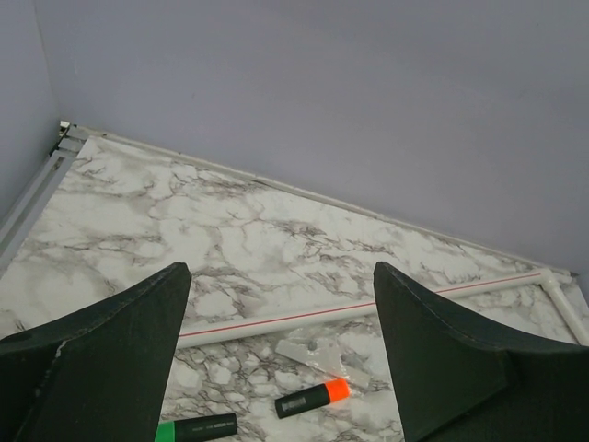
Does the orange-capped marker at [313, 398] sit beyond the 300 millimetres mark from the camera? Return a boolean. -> true
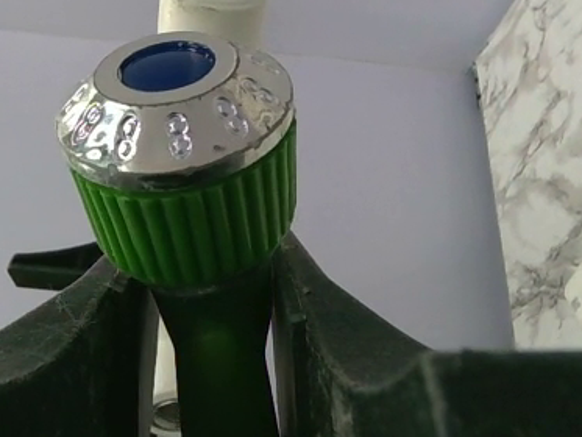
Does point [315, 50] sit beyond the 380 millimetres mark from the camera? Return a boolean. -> true
